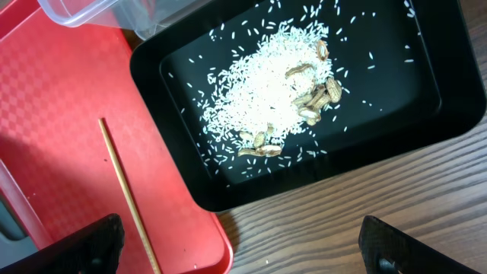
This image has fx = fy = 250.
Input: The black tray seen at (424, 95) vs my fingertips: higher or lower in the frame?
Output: higher
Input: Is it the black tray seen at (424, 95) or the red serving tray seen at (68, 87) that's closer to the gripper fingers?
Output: the black tray
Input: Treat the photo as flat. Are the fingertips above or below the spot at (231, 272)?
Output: above
